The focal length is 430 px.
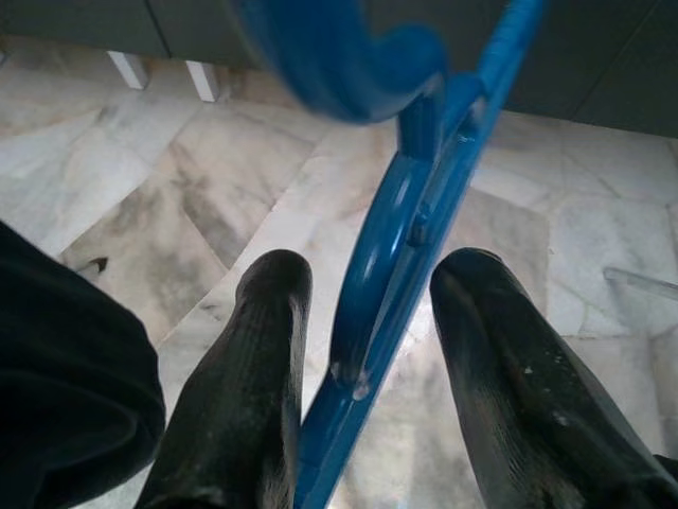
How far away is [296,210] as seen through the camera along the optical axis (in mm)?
891

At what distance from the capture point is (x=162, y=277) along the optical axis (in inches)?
33.43

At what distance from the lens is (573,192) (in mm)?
902

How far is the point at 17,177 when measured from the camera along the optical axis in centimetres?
94.7

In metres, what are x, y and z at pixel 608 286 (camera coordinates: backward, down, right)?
(-0.828, 0.056, 0.530)

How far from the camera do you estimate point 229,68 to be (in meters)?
1.02

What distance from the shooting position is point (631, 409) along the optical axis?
748 mm

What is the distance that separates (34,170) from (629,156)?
4.374ft

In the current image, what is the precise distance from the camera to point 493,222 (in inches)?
34.51

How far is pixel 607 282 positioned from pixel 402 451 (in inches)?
20.48

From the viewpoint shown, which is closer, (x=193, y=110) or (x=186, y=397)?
(x=186, y=397)

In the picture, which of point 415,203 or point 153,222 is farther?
point 153,222

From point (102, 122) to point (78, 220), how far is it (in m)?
0.25

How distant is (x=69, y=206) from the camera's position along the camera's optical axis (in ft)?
3.01

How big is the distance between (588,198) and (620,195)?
0.231ft

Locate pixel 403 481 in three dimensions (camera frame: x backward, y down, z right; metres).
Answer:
(-0.701, 0.371, 0.106)

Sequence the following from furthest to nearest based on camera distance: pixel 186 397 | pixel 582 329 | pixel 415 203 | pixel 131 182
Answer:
pixel 131 182
pixel 582 329
pixel 415 203
pixel 186 397

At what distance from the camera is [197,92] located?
1.00 meters

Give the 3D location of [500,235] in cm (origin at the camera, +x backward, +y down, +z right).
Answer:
(-86.6, -4.5, 33.1)

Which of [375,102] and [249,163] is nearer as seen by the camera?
[375,102]

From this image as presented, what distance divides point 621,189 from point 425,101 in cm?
102.1

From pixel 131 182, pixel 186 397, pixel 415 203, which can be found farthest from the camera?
pixel 131 182

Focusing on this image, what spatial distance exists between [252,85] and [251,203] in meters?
0.32
